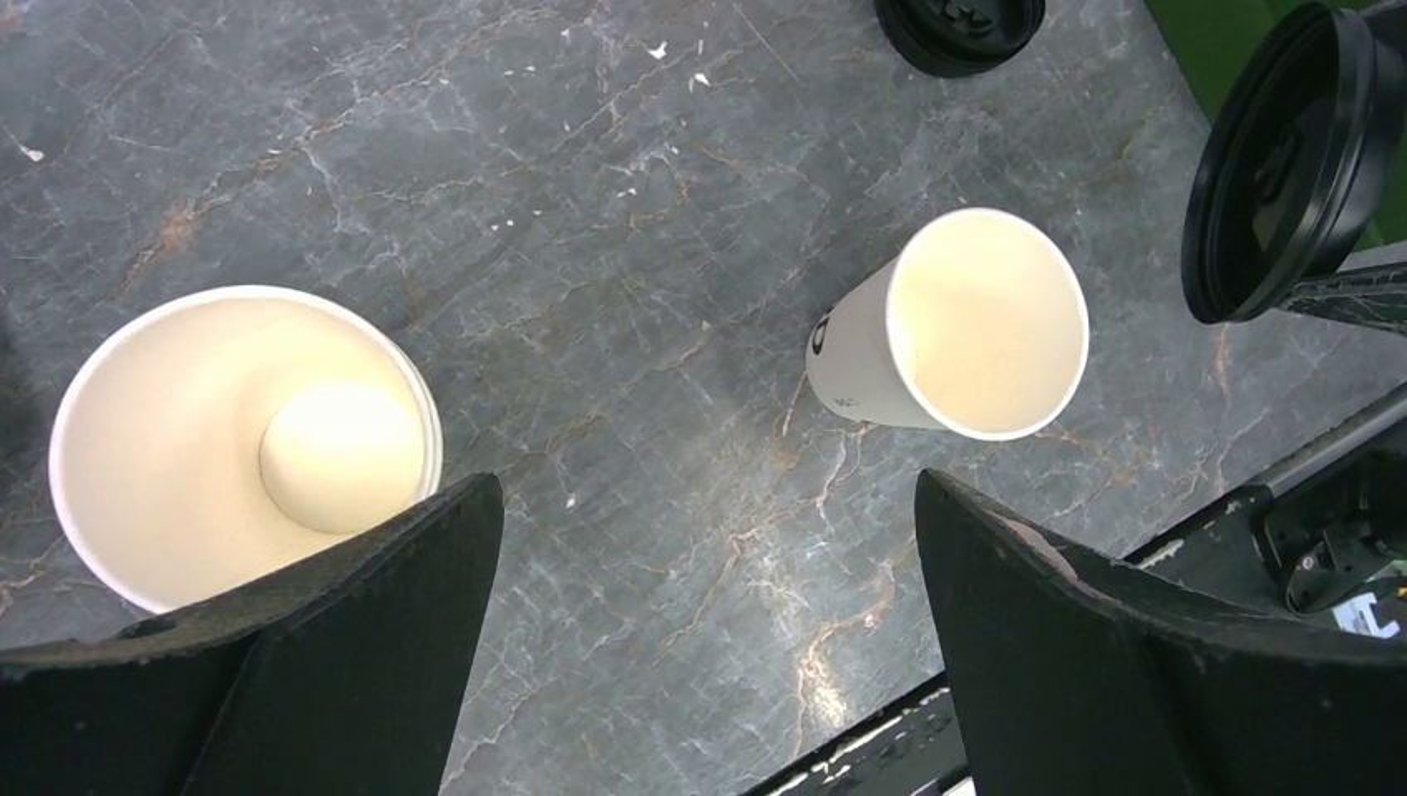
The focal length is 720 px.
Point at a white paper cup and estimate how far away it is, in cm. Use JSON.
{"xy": [949, 347], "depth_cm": 34.1}
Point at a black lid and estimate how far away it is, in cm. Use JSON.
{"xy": [954, 37], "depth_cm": 37.3}
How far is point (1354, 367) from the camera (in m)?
0.472
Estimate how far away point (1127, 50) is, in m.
0.444
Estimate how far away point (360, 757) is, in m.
0.090
